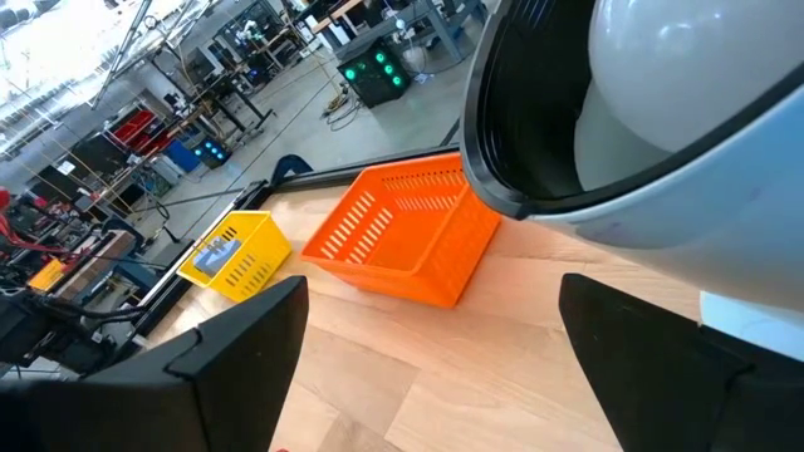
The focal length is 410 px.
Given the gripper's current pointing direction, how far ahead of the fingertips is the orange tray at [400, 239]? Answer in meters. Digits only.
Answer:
0.25
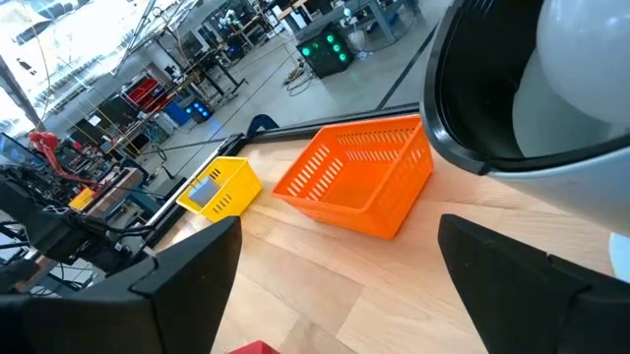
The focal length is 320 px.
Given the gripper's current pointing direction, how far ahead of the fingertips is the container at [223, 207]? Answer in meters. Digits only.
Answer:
0.33
